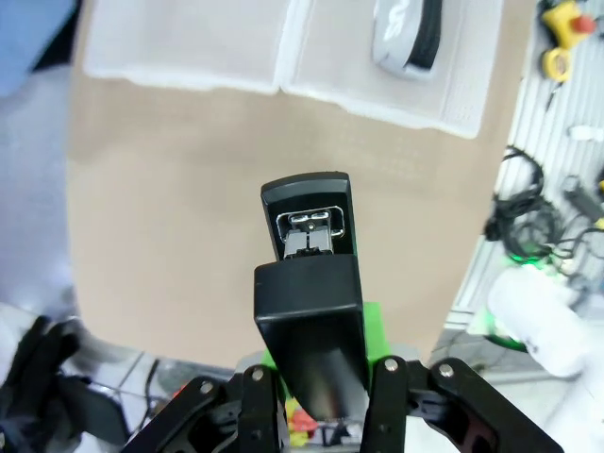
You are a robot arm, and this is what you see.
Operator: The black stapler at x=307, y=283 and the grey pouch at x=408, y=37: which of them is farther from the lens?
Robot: grey pouch
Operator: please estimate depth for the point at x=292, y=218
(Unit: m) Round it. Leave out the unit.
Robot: 0.12
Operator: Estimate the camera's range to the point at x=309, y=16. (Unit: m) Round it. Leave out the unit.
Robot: 0.34
